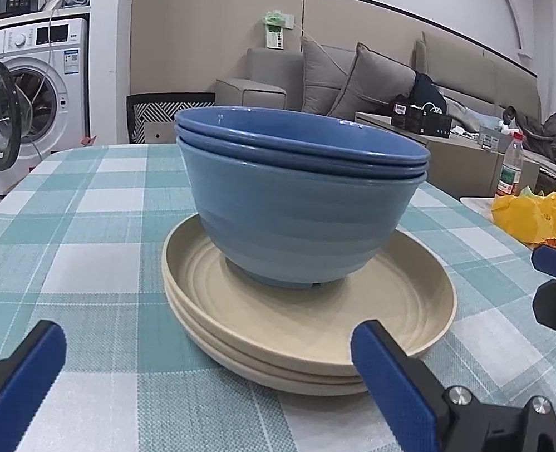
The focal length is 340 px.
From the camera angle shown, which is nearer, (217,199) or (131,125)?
(217,199)

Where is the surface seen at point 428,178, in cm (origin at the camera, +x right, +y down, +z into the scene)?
(43.8, -13.0, 90.8)

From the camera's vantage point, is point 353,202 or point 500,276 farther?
point 500,276

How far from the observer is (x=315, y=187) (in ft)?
0.501

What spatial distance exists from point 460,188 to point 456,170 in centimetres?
7.0

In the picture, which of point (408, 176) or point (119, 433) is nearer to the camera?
point (119, 433)

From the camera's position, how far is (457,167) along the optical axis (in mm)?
926

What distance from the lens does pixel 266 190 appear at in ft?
0.520

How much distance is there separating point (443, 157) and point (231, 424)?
3.111ft

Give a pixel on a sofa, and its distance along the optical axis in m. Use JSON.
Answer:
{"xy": [379, 82], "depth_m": 1.574}

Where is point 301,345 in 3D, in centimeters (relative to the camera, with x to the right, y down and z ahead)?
(1.4, 6.5, 17.9)

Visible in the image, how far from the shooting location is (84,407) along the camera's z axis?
0.134m

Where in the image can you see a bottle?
[510,168]

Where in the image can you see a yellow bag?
(540,210)

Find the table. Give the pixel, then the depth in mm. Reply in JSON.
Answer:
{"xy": [101, 243], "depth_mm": 277}

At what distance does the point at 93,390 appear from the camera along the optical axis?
0.145m

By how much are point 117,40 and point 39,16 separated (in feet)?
1.315

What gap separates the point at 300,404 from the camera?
0.165 meters

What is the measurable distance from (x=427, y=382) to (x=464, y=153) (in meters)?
1.023

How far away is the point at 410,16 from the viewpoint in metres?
2.028

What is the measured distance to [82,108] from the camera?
1.255m
